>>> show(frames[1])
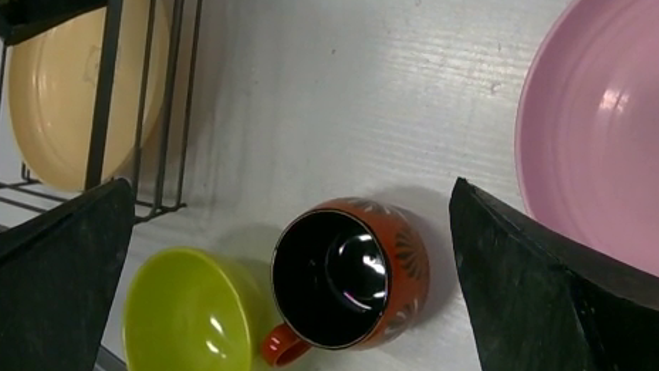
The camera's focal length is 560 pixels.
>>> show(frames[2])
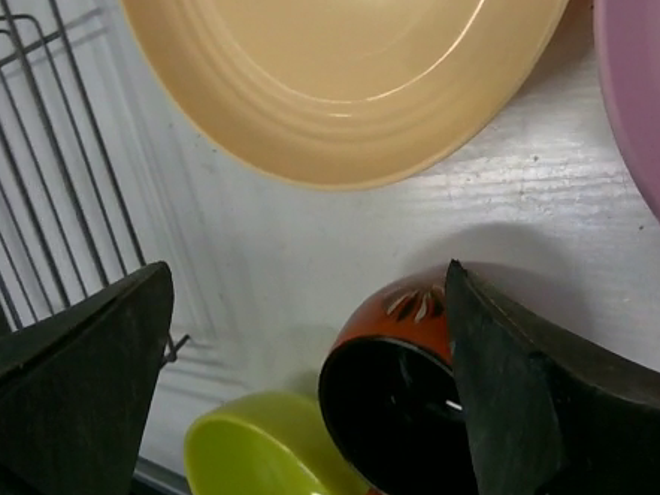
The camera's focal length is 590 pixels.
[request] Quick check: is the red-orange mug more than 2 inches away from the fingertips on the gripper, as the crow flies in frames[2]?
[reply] yep
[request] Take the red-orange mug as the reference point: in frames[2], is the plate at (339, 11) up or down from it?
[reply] up
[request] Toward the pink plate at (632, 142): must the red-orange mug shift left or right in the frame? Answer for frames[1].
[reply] right
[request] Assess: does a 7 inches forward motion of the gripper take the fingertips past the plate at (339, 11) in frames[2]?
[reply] yep
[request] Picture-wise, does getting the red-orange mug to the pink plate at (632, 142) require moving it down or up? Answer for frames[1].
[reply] up
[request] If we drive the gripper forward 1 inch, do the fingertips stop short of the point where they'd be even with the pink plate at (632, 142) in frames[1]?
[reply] yep
